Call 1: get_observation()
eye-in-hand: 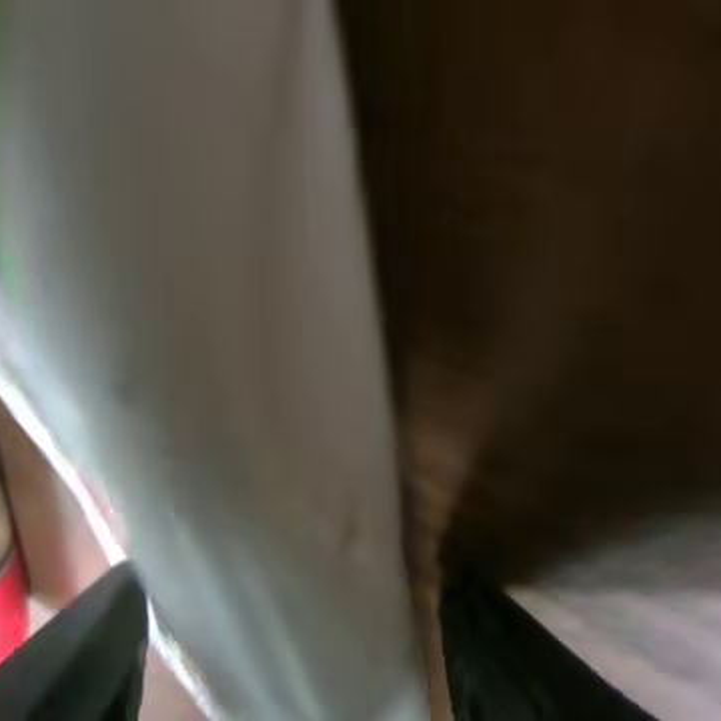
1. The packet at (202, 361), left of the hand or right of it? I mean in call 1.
Left.
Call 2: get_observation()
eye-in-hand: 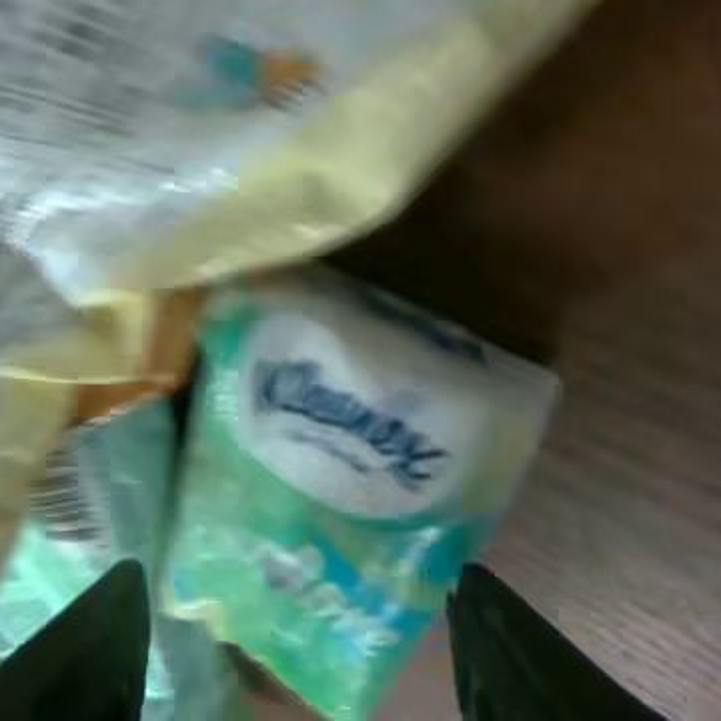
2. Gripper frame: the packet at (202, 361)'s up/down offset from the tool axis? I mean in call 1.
0.039 metres up.
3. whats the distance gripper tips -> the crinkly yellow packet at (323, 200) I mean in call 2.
0.056 metres.
